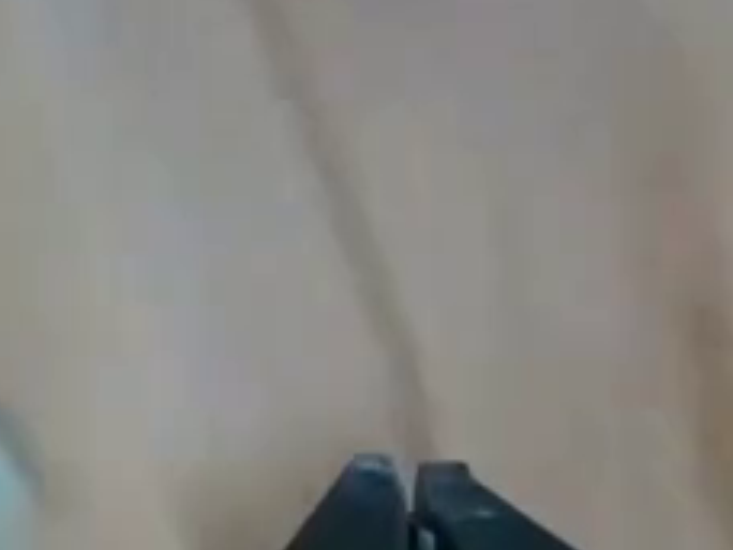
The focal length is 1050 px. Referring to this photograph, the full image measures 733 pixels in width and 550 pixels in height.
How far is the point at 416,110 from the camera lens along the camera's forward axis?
0.144 metres

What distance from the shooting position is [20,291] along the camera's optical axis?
0.479 feet

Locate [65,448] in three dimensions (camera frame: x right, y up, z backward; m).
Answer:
(-0.042, -0.024, -0.143)

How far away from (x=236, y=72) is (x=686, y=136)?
62mm

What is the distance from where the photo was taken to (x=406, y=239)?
14.3cm

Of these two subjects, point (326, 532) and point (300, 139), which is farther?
point (300, 139)

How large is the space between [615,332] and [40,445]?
8.0cm

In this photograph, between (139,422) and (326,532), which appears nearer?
(326,532)

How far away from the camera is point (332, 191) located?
14.4cm

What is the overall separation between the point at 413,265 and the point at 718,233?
0.132ft

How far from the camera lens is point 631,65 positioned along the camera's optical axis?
143 mm

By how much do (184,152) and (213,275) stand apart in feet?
0.058

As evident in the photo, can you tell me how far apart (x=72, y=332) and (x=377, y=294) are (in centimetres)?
4.3

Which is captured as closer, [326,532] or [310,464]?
[326,532]

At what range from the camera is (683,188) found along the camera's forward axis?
141 millimetres

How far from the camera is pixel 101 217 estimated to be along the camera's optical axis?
0.146 m

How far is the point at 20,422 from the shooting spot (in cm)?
14.4

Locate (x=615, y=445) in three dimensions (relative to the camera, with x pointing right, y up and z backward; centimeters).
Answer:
(3.2, -2.2, -13.8)

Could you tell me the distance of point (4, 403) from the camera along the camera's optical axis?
145 mm

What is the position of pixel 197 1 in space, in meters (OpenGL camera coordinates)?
(-0.024, 0.039, -0.149)
